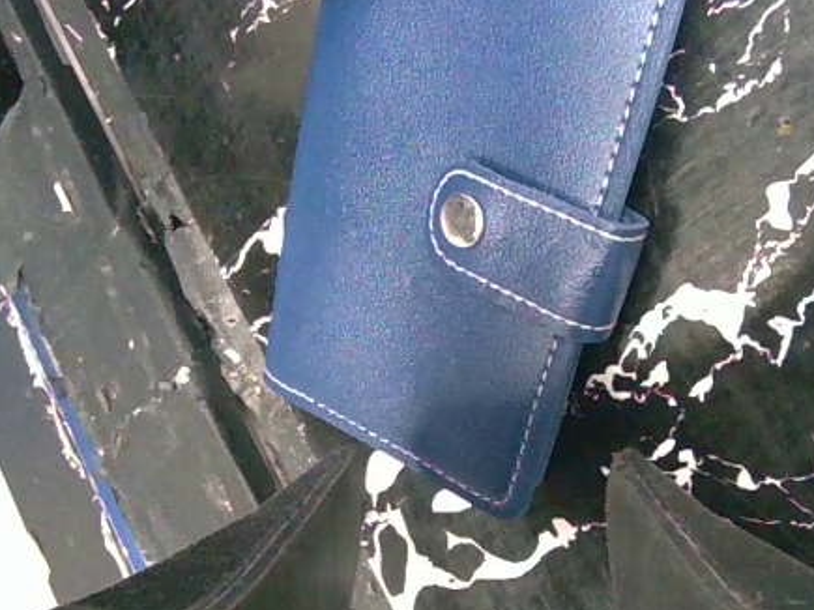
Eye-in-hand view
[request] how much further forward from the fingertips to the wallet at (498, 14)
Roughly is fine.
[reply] 0.05 meters.
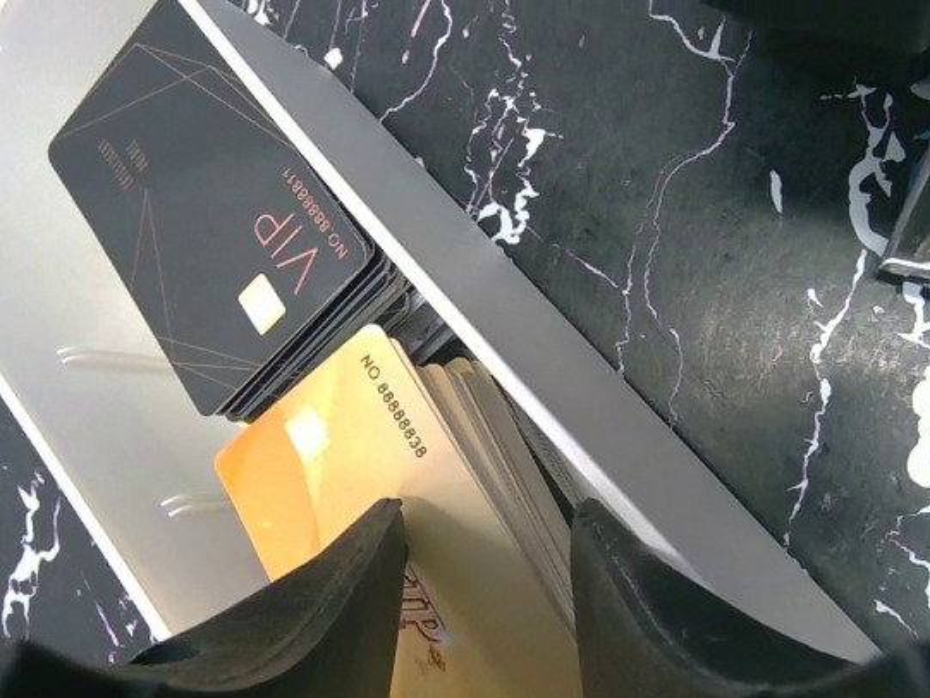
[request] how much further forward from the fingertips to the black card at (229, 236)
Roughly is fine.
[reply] 0.05 meters.
